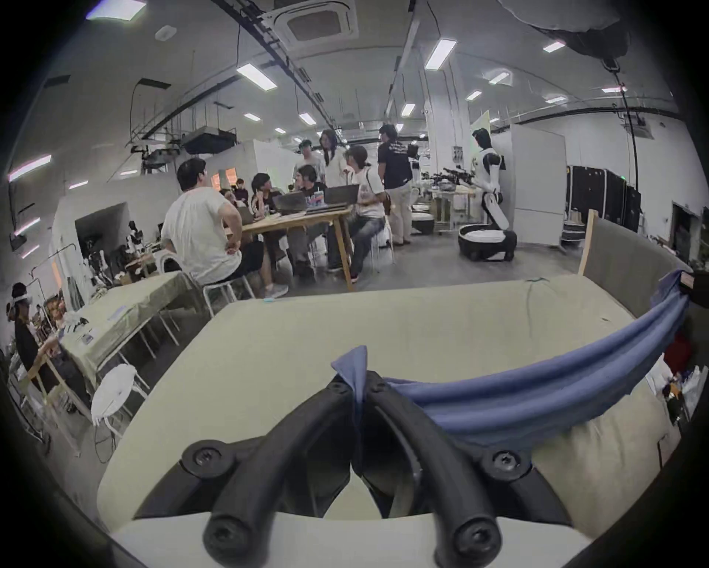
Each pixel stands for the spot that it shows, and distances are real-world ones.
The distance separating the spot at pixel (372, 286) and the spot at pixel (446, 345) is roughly 1.4 m.
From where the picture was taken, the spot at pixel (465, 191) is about 2.9 m away.
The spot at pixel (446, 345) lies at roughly 0.6 m from the camera.
